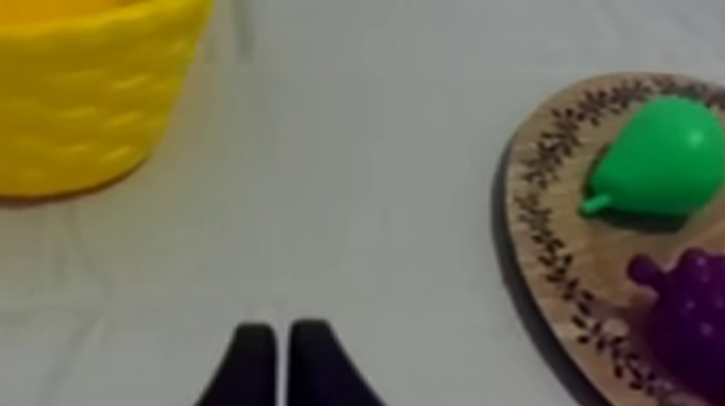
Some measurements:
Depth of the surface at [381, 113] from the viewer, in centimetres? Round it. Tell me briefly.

Along the camera's viewing axis, the surface at [381, 113] is 51 cm out.

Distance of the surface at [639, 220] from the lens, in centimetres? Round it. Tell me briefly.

The surface at [639, 220] appears at a camera distance of 47 cm.

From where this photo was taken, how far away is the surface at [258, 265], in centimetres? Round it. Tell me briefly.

The depth of the surface at [258, 265] is 40 cm.

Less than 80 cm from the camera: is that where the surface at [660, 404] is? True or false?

true

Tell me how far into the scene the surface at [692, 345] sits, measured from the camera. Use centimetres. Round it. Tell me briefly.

The distance from the camera to the surface at [692, 345] is 37 cm.

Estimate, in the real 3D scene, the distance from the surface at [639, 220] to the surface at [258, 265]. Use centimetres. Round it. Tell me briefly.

The estimated distance from the surface at [258, 265] to the surface at [639, 220] is 23 cm.

